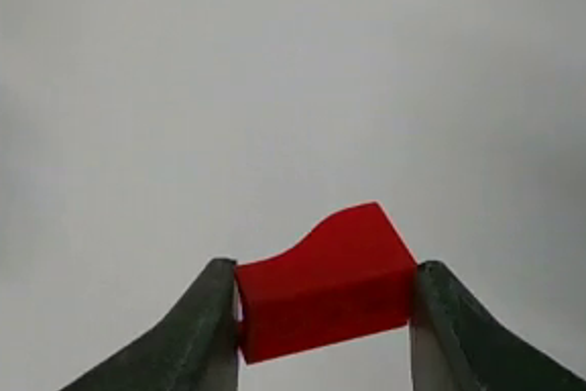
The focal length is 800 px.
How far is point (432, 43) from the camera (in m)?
0.36
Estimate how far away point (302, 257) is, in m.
0.14
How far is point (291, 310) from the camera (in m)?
0.13
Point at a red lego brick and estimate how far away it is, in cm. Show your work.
Pixel: (342, 284)
Edges: (310, 232), (338, 341)
Size in the image = sqrt((338 - 310)**2 + (341 - 232)**2) = 113 px
Actual size ~ 2.0 cm
Distance = focal length * actual size / size in the image = 800 * 2.0 / 113 = 14.2 cm
